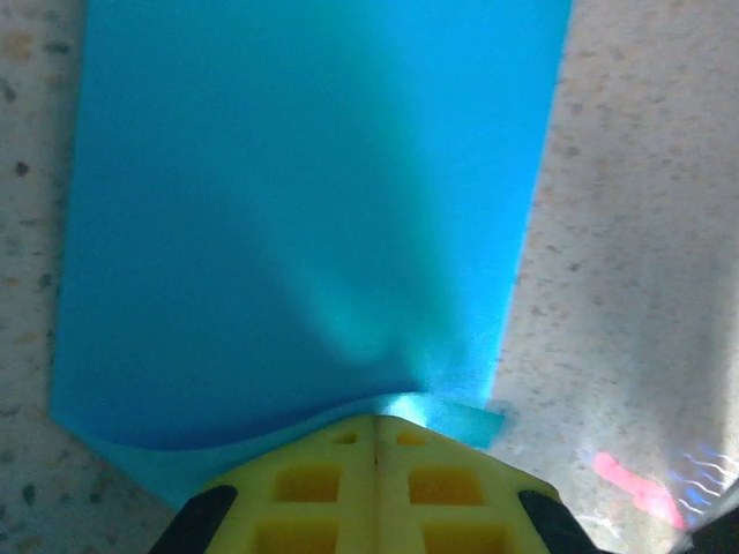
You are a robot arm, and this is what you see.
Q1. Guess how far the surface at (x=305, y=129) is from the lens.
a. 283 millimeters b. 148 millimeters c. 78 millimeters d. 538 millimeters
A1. c

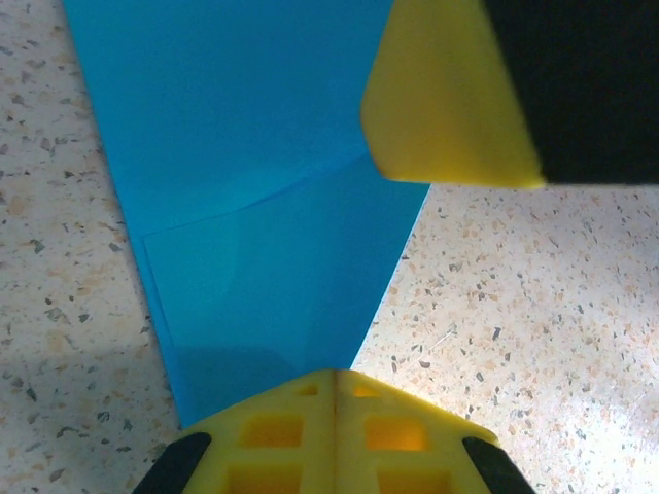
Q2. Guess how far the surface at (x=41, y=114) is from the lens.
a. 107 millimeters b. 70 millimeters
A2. a

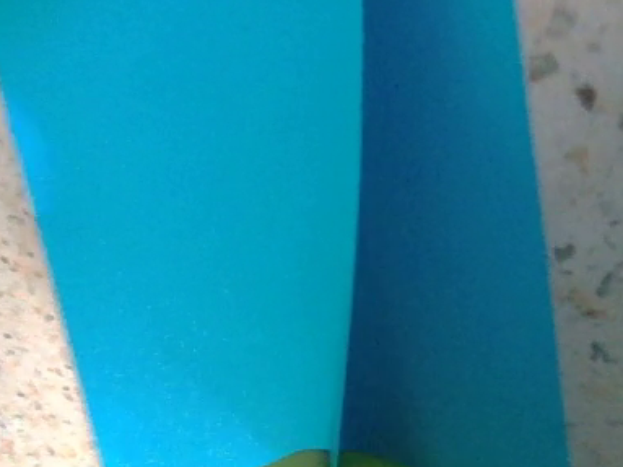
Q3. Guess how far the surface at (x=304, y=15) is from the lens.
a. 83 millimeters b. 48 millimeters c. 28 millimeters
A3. a

